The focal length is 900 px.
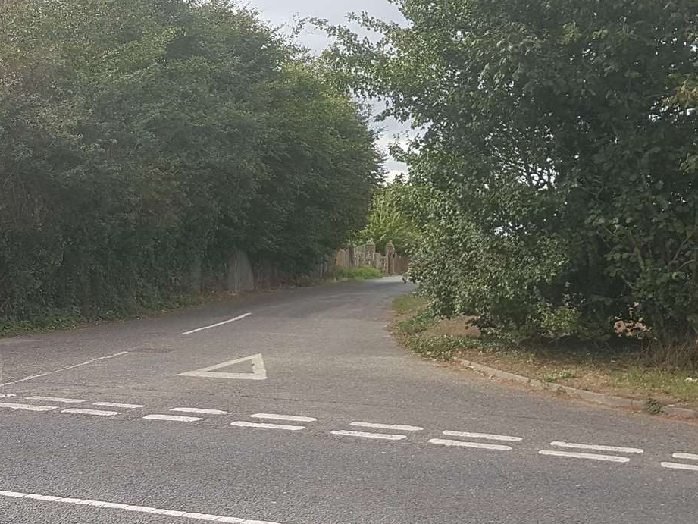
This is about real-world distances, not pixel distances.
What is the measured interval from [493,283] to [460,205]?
1339 mm

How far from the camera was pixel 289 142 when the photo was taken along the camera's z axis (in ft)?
100

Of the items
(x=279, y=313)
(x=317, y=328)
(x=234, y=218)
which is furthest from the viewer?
(x=234, y=218)

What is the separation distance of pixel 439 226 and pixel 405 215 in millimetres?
1007

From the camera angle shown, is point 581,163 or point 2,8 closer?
point 581,163

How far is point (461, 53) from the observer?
41.1ft

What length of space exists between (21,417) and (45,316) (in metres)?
10.8

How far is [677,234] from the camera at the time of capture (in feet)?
38.9

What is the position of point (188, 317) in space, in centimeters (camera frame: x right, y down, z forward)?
(-400, 137, 2218)

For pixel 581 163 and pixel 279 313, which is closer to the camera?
pixel 581 163

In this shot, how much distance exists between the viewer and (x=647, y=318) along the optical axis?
12.6 meters

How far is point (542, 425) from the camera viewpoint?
8918 millimetres

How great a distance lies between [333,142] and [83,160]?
55.7ft

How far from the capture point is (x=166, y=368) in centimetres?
1254

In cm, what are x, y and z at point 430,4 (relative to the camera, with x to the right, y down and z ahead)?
(119, -377, 1310)

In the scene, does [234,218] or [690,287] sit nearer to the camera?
[690,287]

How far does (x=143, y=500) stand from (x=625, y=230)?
8.06 m

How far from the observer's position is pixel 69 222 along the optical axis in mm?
19288

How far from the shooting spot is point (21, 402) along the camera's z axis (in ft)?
31.8

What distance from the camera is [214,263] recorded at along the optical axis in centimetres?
3138

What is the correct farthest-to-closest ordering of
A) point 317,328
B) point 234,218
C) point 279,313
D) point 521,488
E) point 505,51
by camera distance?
point 234,218 → point 279,313 → point 317,328 → point 505,51 → point 521,488

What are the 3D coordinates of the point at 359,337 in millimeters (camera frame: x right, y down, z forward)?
(186, 1432, 17183)

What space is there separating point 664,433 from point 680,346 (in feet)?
12.9
